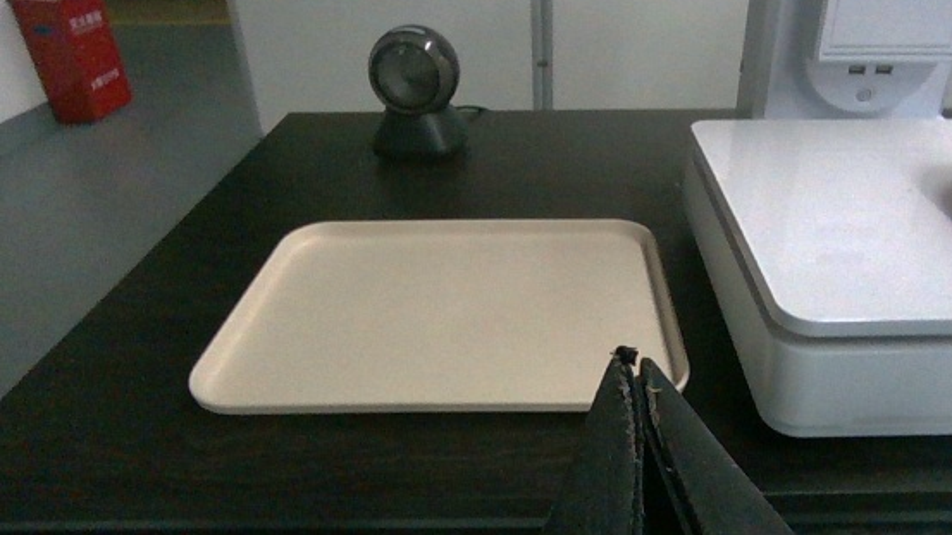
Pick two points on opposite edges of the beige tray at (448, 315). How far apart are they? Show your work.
True size ≈ 30.0 cm
Edges: (229, 317), (673, 314)
Size in pixels = √((673 − 229)² + (317 − 314)²) = 444 px
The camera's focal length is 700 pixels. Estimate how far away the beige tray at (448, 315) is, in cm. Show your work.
Distance = focal length × true size / size in pixels = 700 × 30.0 / 444 = 47.3 cm
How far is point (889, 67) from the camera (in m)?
0.61
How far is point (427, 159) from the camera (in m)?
0.72
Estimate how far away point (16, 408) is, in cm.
41.1
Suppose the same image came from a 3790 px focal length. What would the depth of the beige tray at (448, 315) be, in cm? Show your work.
Distance = focal length × true size / size in pixels = 3790 × 30.0 / 444 = 256.1 cm
